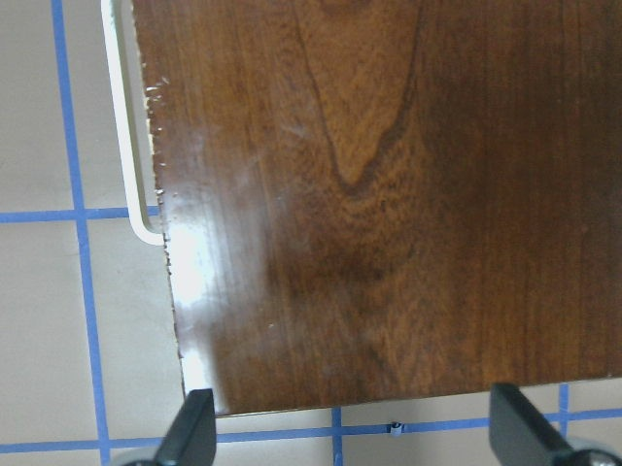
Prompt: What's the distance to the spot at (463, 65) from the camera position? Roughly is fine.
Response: About 23 centimeters from the camera.

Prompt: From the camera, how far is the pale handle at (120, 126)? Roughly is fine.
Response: 28 centimeters or so.

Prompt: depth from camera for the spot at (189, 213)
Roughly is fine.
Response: It's 23 centimeters away.

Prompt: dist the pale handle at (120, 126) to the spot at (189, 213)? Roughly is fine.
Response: Best guess: 9 centimeters.

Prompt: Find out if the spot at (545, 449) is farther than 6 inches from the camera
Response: No

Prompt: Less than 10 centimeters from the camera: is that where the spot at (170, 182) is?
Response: No

